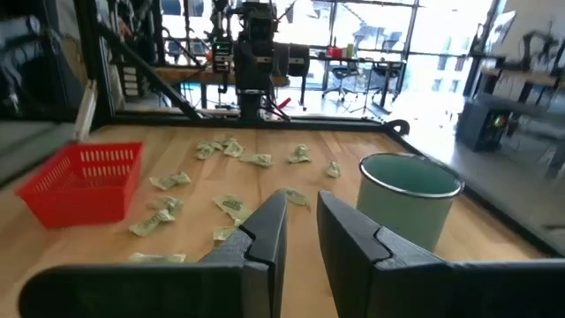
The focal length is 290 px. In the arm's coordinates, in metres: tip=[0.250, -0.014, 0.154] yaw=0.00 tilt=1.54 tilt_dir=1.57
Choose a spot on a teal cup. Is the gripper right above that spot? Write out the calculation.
Teal cup: pixel (410, 212)
Spot straight below the gripper: below the picture
Error right in the picture ≈ 0.123 m
Error up in the picture ≈ 0.154 m
Picture right, in the arm's axes = (cos(yaw), sin(yaw)) = (cos(0.00), sin(0.00)) = (1.000, 0.000)
Picture up, in the arm's axes = (-sin(yaw), cos(yaw)) = (0.000, 1.000)
Move = error right * picture right + error up * picture up = 0.123 * (1.000, 0.000) + 0.154 * (0.000, 1.000) = (0.123, 0.154) m
Goal = tip + move = (0.250, -0.014) + (0.123, 0.154) = (0.373, 0.140) m
Distance to move = sqrt(0.123^2 + 0.154^2) = 0.197 m
Lined up (within 0.02 m)? 0.197 >= 0.02, so no
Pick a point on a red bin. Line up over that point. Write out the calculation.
Red bin: pixel (77, 193)
Spot straight below the gripper: below the picture
Error right in the picture ≈ -0.241 m
Error up in the picture ≈ 0.192 m
Picture right, in the arm's axes = (cos(yaw), sin(yaw)) = (cos(0.00), sin(0.00)) = (1.000, 0.000)
Picture up, in the arm's axes = (-sin(yaw), cos(yaw)) = (0.000, 1.000)
Move = error right * picture right + error up * picture up = -0.241 * (1.000, 0.000) + 0.192 * (0.000, 1.000) = (-0.241, 0.192) m
Goal = tip + move = (0.250, -0.014) + (-0.241, 0.192) = (0.009, 0.178) m
Distance to move = sqrt((-0.241)^2 + 0.192^2) = 0.308 m
Already lined up (within 0.02 m)? 0.308 >= 0.02, so no
